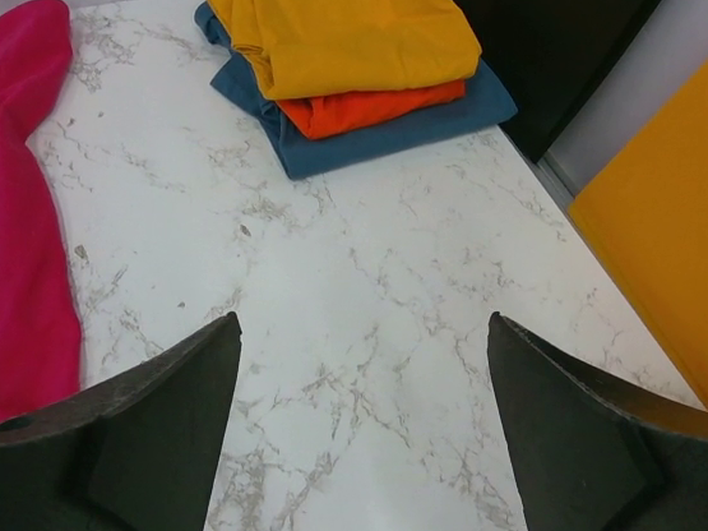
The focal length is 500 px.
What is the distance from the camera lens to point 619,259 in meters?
0.44

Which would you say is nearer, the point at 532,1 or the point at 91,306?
the point at 91,306

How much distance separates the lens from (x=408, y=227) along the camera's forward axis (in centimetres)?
43.5

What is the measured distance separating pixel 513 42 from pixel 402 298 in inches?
11.33

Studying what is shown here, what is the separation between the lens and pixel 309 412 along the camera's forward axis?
13.79 inches

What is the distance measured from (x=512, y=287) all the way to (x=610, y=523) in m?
0.35

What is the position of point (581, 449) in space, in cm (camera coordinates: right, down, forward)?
(4.0, 3.2, 8.6)

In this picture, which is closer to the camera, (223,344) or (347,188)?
(223,344)

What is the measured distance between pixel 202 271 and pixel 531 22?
377 mm

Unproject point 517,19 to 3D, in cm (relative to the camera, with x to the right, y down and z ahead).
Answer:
(15.9, -23.9, 47.4)

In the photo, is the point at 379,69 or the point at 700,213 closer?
the point at 700,213

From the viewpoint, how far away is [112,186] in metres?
0.43

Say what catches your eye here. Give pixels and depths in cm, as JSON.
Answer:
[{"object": "orange t-shirt", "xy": [371, 106], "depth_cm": 43.8}, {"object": "blue t-shirt", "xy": [384, 138], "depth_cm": 45.7}, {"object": "yellow-orange t-shirt", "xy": [339, 17], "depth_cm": 46.6}]

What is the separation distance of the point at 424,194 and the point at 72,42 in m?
0.40

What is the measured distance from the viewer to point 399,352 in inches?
14.85

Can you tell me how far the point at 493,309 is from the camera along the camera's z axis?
15.79 inches

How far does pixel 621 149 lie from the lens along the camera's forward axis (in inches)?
16.41

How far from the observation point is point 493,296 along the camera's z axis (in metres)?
0.41
